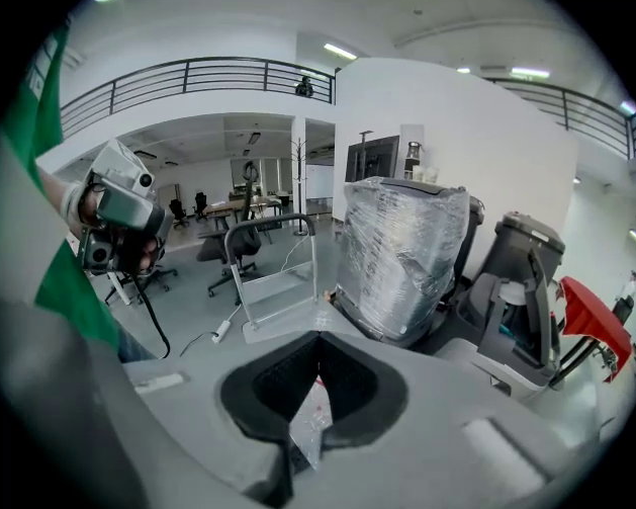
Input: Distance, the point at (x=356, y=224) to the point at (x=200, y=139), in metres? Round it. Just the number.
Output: 4.9
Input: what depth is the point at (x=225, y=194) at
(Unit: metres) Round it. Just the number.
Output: 5.4
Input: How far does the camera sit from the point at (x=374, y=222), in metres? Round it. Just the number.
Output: 0.8
